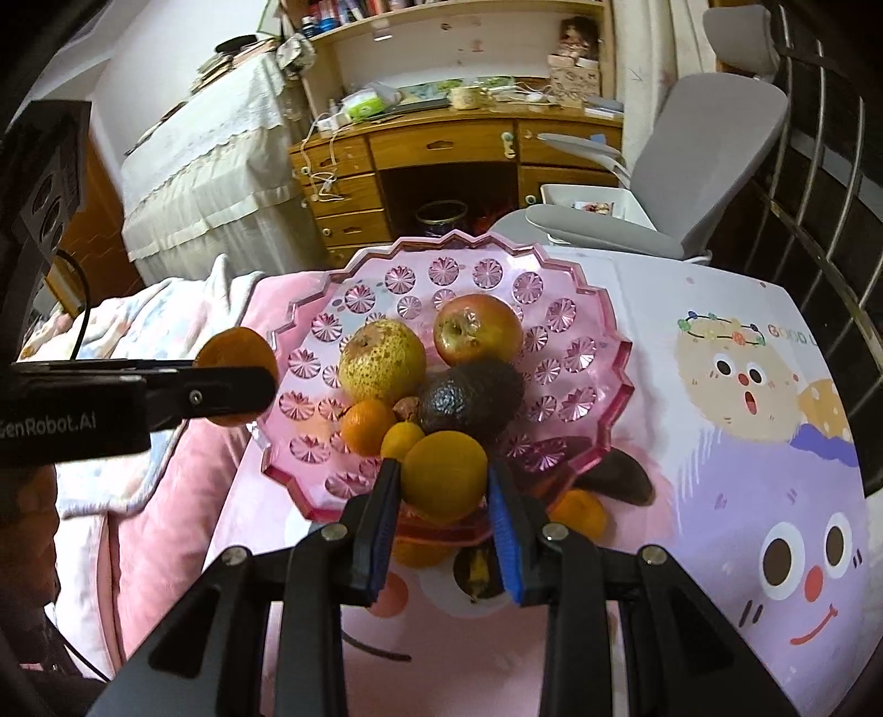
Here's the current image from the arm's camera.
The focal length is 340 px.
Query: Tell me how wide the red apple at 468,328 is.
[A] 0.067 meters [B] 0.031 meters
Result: A
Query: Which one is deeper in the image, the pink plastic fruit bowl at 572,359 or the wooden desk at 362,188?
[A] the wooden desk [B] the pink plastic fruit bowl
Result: A
